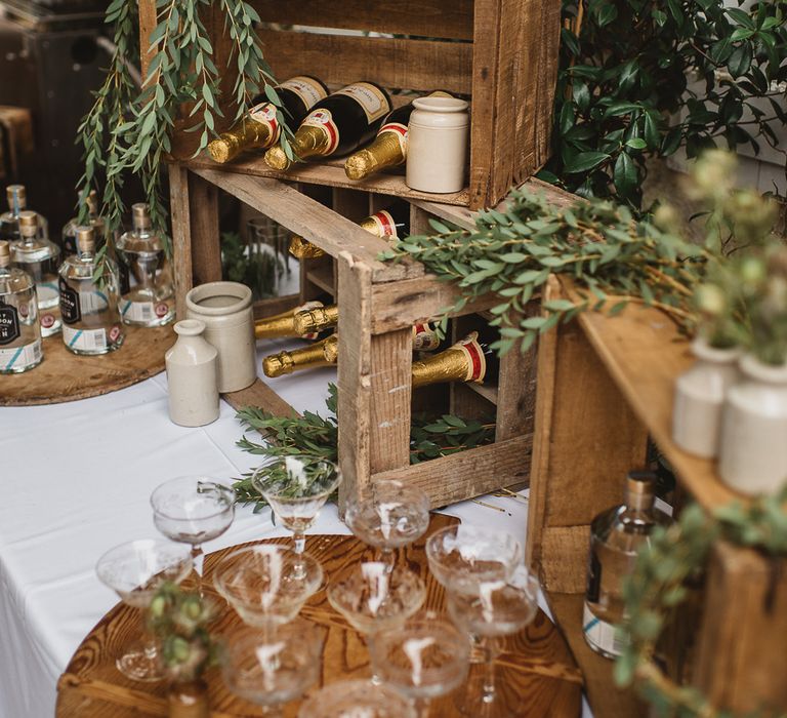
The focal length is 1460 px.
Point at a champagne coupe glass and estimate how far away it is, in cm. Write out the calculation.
Location: (139, 592)
Edges: (138, 680), (146, 540)
Size in the image = sqrt((146 - 138)^2 + (680 - 540)^2) = 140 px
Physical size ≈ 15.1 cm
Distance from the camera = focal length * physical size / size in the image = 1460 * 15.1 / 140 = 157.5 cm
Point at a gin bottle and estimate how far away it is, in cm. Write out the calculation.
Location: (617, 560)
Edges: (594, 650), (641, 472)
Size in the image = sqrt((641 - 594)^2 + (650 - 472)^2) = 184 px
Physical size ≈ 19.4 cm
Distance from the camera = focal length * physical size / size in the image = 1460 * 19.4 / 184 = 153.9 cm
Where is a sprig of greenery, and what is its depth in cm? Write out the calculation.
Location: (327, 441)
Edges: (241, 447), (493, 429)
Size in the image = sqrt((493 - 241)^2 + (447 - 429)^2) = 253 px
Physical size ≈ 33.1 cm
Distance from the camera = focal length * physical size / size in the image = 1460 * 33.1 / 253 = 191.0 cm
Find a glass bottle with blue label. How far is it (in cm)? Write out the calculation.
Location: (89, 300)
Edges: (83, 227), (94, 353)
Size in the image = sqrt((94 - 83)^2 + (353 - 227)^2) = 126 px
Physical size ≈ 18.9 cm
Distance from the camera = focal length * physical size / size in the image = 1460 * 18.9 / 126 = 219.0 cm
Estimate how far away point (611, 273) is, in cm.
154.5
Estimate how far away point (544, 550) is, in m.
1.667
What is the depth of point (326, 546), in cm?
173.0
